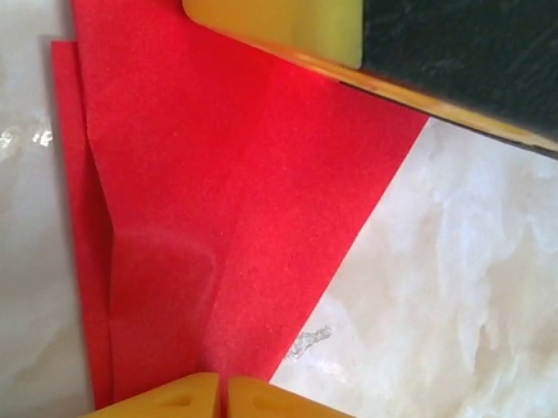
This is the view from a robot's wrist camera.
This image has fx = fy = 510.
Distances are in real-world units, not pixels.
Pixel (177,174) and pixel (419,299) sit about 7.9 cm from each other.
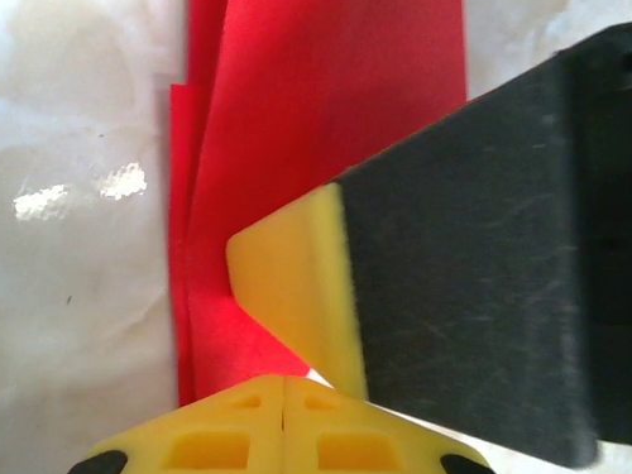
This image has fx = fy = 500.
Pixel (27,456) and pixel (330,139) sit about 9.3 cm from each other.
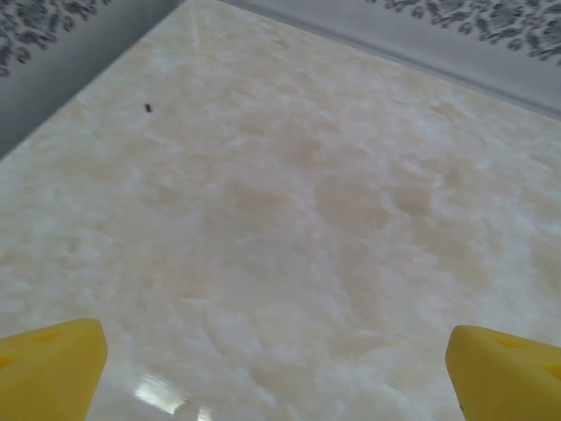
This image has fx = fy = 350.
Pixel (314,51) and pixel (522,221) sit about 30.0 cm from each other.
